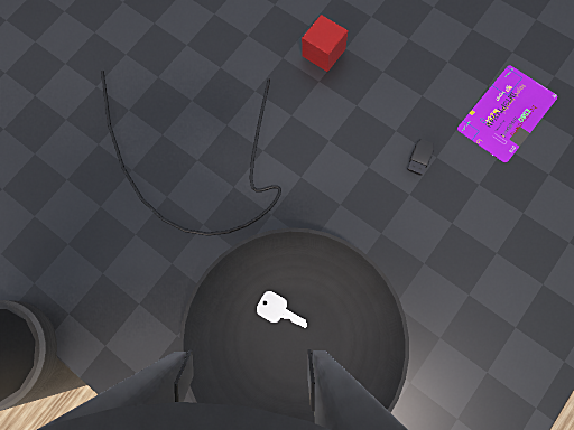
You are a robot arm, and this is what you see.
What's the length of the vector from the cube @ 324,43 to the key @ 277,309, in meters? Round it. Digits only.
0.24

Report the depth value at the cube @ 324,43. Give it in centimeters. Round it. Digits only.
40

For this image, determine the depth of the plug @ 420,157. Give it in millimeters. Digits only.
391

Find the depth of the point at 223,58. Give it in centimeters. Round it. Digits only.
43

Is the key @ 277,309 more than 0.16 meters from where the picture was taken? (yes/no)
Yes.

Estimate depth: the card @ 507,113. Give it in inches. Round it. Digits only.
16

